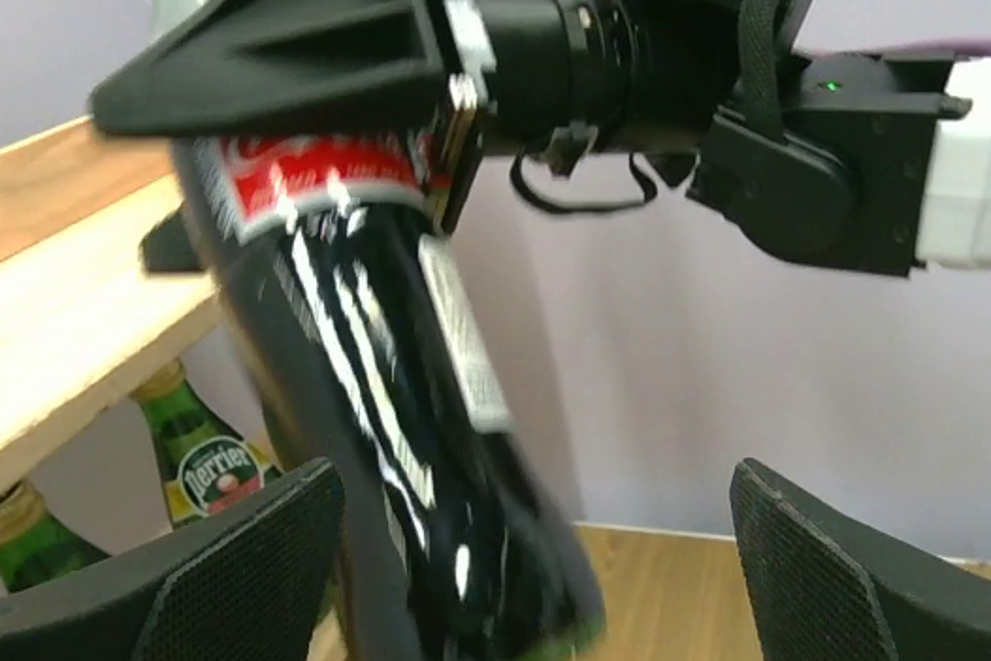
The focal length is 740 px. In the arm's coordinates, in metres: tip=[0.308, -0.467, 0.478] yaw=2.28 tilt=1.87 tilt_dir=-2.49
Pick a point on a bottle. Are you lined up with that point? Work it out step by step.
Bottle: pixel (27, 545)
Spot straight below the gripper: (562, 594)
Gap right in the image ≈ -0.220 m
Gap up in the image ≈ 0.092 m
Image right, in the arm's axes = (cos(yaw), sin(yaw)) = (cos(2.28), sin(2.28)) = (-0.651, 0.759)
Image up, in the arm's axes = (-sin(yaw), cos(yaw)) = (-0.759, -0.651)
Move = gap right × image right + gap up × image up = -0.220 × (-0.651, 0.759) + 0.092 × (-0.759, -0.651) = (0.073, -0.227) m
Goal = tip + move = (0.308, -0.467) + (0.073, -0.227) = (0.381, -0.694) m
Length of the move = √(0.073² + (-0.227)²) = 0.238 m
Lined up (within 0.02 m)? 0.238 ≥ 0.02, so no
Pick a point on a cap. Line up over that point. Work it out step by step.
Cap: pixel (19, 507)
Spot straight below the gripper: (562, 594)
Gap right in the image ≈ -0.214 m
Gap up in the image ≈ 0.094 m
Image right, in the arm's axes = (cos(yaw), sin(yaw)) = (cos(2.28), sin(2.28)) = (-0.651, 0.759)
Image up, in the arm's axes = (-sin(yaw), cos(yaw)) = (-0.759, -0.651)
Move = gap right × image right + gap up × image up = -0.214 × (-0.651, 0.759) + 0.094 × (-0.759, -0.651) = (0.068, -0.224) m
Goal = tip + move = (0.308, -0.467) + (0.068, -0.224) = (0.376, -0.691) m
Length of the move = √(0.068² + (-0.224)²) = 0.234 m
Already lined up (within 0.02 m)? 0.234 ≥ 0.02, so no
